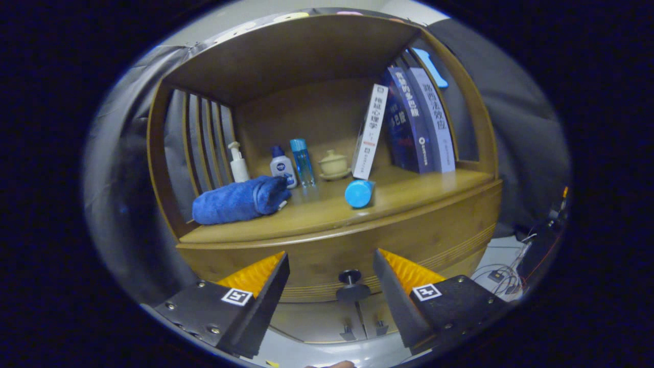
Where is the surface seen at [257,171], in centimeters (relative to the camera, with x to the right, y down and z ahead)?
(-23.7, -7.2, 50.0)

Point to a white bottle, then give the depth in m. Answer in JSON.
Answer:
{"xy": [282, 168], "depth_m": 0.431}

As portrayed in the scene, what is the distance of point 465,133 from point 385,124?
0.507 metres

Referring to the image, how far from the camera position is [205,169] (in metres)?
0.300

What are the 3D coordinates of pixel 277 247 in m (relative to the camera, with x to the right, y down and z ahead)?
(-0.057, 0.069, 0.163)

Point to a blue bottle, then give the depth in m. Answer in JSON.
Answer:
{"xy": [302, 161], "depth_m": 0.417}

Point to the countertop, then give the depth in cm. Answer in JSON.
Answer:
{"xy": [316, 214], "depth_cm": 20.8}

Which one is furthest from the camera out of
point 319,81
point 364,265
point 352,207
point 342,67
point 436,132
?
point 319,81

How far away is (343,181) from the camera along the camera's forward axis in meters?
0.382

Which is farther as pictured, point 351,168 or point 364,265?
point 351,168

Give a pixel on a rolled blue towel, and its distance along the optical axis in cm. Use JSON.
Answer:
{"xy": [237, 201], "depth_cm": 22.1}

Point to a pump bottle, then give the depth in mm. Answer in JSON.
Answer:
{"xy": [237, 163], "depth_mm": 394}

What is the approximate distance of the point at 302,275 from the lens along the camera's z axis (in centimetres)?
17.2

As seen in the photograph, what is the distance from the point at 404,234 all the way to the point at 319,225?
93mm

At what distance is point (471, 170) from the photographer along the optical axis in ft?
0.721

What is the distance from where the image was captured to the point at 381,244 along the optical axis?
0.540 ft

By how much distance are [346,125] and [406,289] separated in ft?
1.638

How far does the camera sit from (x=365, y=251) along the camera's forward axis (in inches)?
6.52

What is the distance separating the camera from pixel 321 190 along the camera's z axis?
1.113 feet

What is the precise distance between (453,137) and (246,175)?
19.72 inches

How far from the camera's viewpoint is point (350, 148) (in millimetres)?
494

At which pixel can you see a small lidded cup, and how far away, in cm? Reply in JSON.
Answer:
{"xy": [334, 165], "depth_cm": 39.7}

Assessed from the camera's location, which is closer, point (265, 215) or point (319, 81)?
point (265, 215)
